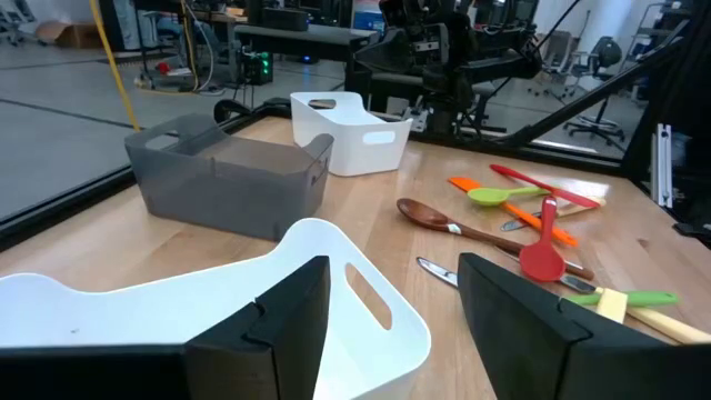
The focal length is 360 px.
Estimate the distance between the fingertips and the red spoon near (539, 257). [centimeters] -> About 31.3 centimeters.
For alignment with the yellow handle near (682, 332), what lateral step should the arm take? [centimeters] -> Close to 26.2 centimeters right.
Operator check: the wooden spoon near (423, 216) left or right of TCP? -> Right for the wooden spoon near (423, 216).
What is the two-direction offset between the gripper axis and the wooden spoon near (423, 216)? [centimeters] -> Shift 6.7 centimeters right and 10.6 centimeters down.
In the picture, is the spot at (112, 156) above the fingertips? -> Yes.
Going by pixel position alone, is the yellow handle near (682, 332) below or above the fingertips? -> The yellow handle near (682, 332) appears below the fingertips in the photo.
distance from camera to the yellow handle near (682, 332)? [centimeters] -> Roughly 30.0 centimeters from the viewpoint.
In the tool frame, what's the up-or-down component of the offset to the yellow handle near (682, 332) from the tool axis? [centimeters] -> Nudge it 14.9 centimeters down.
